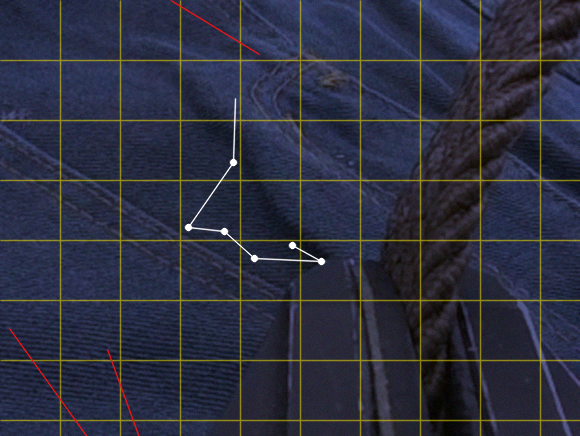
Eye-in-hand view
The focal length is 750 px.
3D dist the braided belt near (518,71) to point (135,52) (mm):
170
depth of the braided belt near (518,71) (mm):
68
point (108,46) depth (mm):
225
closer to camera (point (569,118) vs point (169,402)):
point (169,402)
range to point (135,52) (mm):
221
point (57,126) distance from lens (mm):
192
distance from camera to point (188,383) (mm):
139
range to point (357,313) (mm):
70
